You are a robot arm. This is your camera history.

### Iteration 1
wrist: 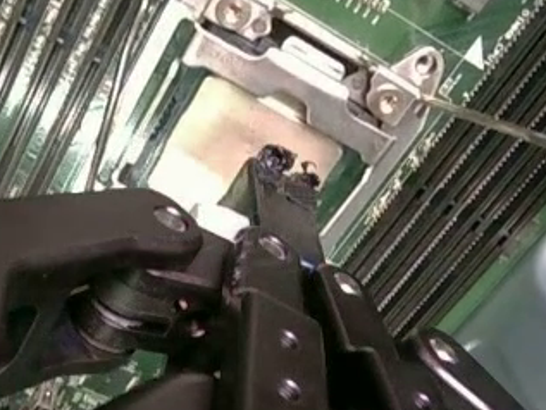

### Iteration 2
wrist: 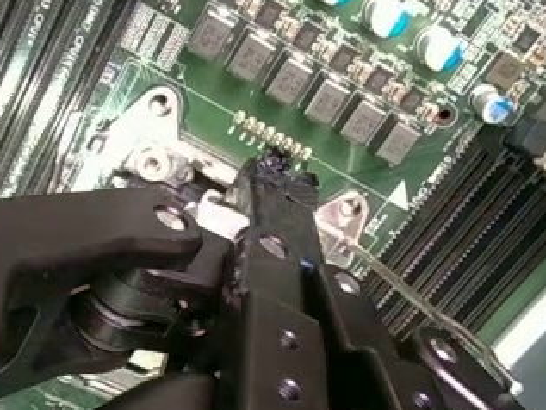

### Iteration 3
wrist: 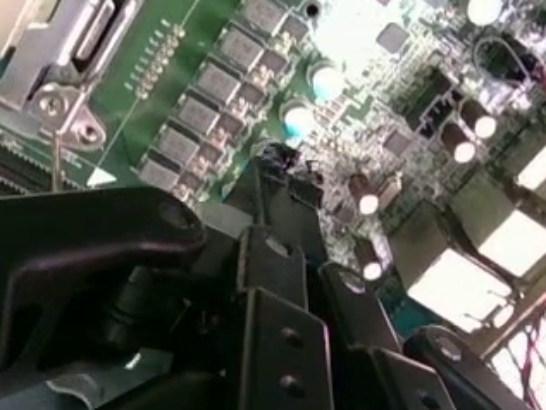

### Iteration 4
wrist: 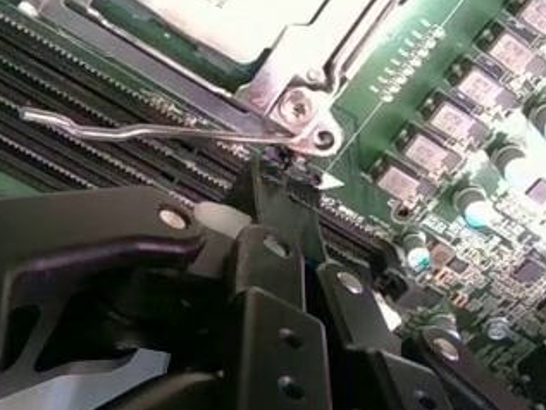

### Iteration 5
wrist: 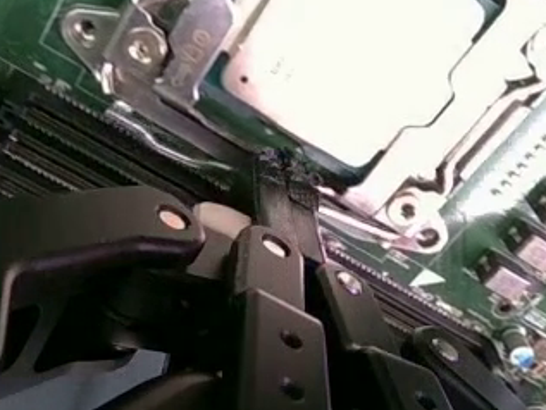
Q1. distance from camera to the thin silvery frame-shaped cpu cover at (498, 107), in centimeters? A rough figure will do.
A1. 15

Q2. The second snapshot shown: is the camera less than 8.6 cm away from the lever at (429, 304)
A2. no

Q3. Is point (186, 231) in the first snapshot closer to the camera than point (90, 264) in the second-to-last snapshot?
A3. no

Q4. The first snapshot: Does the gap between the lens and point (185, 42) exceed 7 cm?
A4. yes

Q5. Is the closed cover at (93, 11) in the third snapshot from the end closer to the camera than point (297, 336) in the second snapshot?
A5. no

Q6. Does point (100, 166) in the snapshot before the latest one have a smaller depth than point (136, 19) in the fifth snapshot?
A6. no

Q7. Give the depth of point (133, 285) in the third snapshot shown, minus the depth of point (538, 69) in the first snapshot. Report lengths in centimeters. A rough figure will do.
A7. -8

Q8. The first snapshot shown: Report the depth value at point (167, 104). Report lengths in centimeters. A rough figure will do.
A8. 18

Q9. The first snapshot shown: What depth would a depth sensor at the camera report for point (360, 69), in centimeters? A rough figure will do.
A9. 18

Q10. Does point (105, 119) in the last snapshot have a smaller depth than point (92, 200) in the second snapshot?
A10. no

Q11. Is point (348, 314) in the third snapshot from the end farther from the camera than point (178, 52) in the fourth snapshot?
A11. no

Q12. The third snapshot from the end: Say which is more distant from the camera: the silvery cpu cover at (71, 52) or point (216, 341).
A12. silvery cpu cover at (71, 52)

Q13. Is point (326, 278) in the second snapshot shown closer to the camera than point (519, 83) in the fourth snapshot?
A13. yes

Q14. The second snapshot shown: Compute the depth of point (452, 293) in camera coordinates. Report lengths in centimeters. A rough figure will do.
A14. 20

